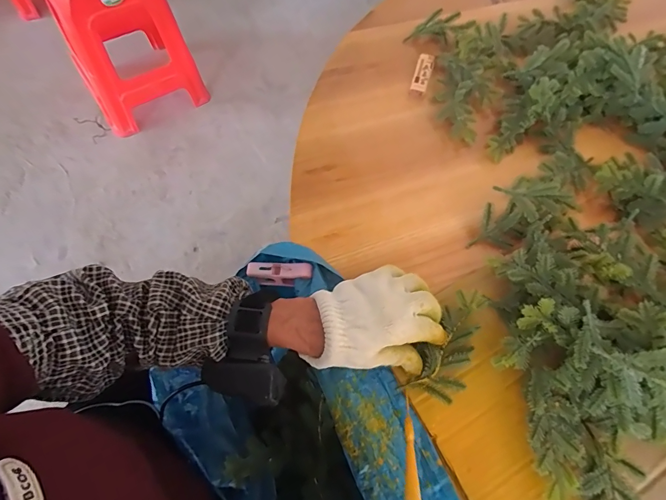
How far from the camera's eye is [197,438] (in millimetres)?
455

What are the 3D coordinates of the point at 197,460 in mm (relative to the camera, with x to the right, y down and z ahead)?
(-160, 247, 439)

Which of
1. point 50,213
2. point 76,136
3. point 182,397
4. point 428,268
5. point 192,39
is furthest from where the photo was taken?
point 192,39

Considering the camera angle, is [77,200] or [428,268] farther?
[77,200]

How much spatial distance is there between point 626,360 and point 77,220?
141.6 centimetres

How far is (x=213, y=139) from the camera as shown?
1.429m

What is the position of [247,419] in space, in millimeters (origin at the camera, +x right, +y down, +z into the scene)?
(-113, 223, 492)

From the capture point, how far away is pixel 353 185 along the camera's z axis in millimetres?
455

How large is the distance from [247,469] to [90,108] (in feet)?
5.382

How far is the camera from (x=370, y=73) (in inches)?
21.21

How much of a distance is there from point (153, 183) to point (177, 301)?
43.15 inches

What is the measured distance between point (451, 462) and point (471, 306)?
140 millimetres

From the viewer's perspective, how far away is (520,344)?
34.5cm

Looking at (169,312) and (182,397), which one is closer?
(169,312)

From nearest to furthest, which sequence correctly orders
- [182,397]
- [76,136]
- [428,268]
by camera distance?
[428,268], [182,397], [76,136]

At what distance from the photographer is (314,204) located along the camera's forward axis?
44.1 cm

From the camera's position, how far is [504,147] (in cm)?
47.3

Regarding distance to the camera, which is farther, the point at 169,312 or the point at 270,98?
the point at 270,98

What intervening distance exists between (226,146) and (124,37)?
1.841 feet

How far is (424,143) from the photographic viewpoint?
1.609 ft

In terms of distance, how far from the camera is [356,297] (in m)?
0.330

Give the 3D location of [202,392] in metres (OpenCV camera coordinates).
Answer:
(-0.171, 0.186, 0.488)

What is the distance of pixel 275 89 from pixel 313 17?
464 millimetres
